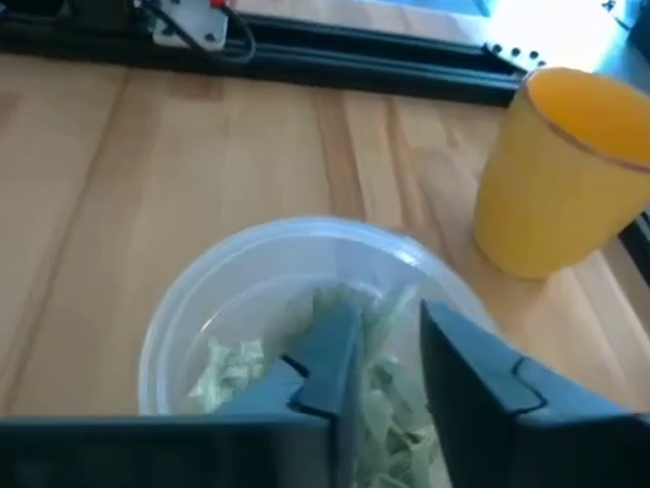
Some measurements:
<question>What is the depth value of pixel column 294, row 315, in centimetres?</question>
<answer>The camera sees pixel column 294, row 315 at a depth of 17.6 cm.</answer>
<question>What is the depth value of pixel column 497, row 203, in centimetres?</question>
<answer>The camera sees pixel column 497, row 203 at a depth of 25.2 cm.</answer>
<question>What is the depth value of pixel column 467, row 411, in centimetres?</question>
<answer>The camera sees pixel column 467, row 411 at a depth of 7.7 cm.</answer>
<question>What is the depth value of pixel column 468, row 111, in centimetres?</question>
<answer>The camera sees pixel column 468, row 111 at a depth of 39.5 cm.</answer>
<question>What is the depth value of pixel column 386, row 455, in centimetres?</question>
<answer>The camera sees pixel column 386, row 455 at a depth of 14.5 cm.</answer>
